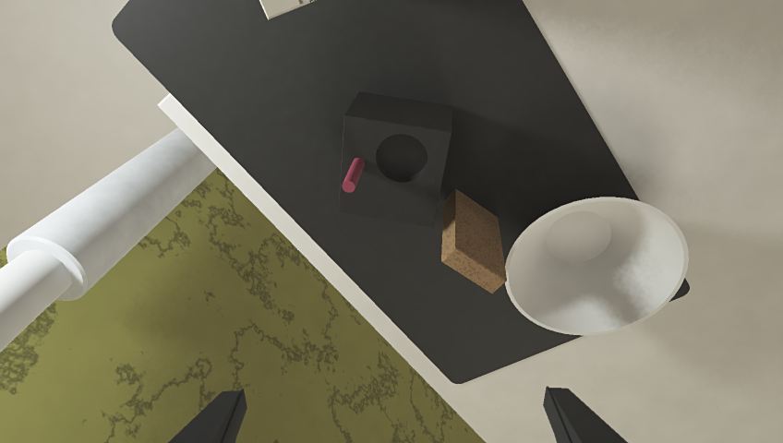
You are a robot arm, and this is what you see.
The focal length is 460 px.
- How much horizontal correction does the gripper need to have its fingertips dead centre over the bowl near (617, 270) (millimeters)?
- ~186 mm
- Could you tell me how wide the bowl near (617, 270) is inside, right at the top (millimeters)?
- ~135 mm
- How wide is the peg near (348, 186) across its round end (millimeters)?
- ~9 mm
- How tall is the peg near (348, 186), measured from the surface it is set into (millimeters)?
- ~39 mm
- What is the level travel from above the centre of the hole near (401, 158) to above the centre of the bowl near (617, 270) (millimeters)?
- ~185 mm
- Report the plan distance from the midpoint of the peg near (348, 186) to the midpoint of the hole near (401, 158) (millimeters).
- ~33 mm
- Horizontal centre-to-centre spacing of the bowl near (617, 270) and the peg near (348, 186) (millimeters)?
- ~211 mm
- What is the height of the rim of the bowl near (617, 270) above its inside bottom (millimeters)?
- ~52 mm
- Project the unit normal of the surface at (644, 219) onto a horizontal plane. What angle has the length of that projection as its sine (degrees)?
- ~53 deg
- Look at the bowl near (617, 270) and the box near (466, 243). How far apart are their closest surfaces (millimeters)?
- ~6 mm
